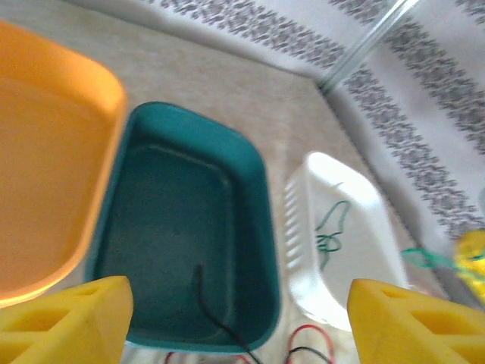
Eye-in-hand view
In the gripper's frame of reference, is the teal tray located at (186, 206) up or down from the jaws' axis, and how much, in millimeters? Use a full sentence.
The up/down move of the end effector in its own frame that lines it up with the teal tray located at (186, 206) is 102 millimeters down.
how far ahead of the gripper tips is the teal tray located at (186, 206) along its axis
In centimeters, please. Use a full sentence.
The remaining forward travel before the fingers are even with the teal tray located at (186, 206) is 22.8 centimeters.
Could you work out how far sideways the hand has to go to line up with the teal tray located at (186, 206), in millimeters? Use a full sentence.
Centering the tool tip on the teal tray located at (186, 206) calls for a sideways translation of 62 millimeters to the left.
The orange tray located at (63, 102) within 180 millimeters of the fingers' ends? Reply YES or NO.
NO
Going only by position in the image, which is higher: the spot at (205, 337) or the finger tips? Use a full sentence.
In the image, the finger tips appear higher than the spot at (205, 337).
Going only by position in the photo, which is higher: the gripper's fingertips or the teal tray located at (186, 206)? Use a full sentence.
In the photo, the teal tray located at (186, 206) appears higher than the gripper's fingertips.
